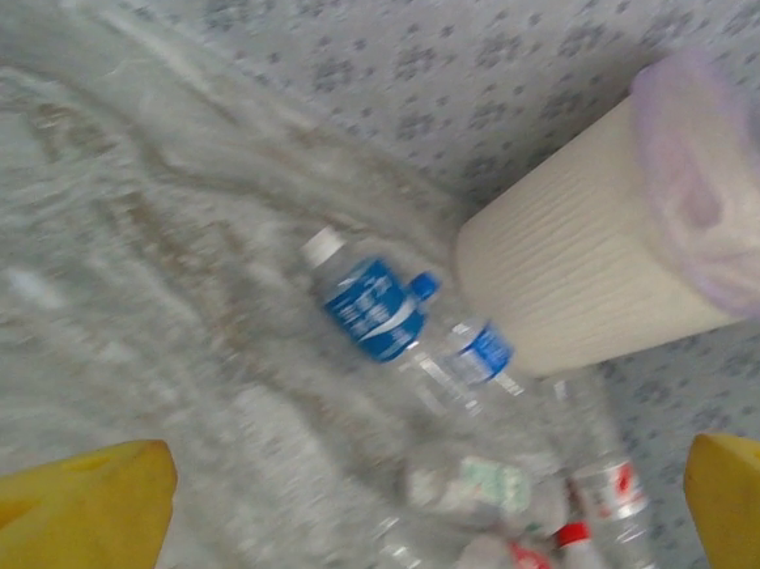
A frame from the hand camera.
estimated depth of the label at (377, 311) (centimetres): 40
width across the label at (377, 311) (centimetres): 7
